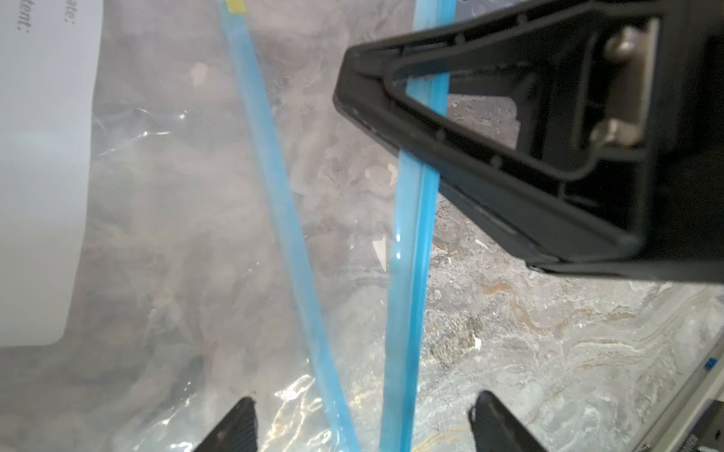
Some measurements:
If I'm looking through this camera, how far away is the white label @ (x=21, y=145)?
Roughly 4.9 in from the viewpoint.
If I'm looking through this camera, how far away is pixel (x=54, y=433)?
Roughly 4.5 in from the viewpoint.
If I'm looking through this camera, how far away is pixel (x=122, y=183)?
Roughly 5.4 in from the viewpoint.
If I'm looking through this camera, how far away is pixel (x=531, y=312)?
Roughly 8.9 in from the viewpoint.
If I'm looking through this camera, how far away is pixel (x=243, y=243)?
Roughly 6.0 in from the viewpoint.
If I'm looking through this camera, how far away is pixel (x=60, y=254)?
Roughly 4.9 in from the viewpoint.
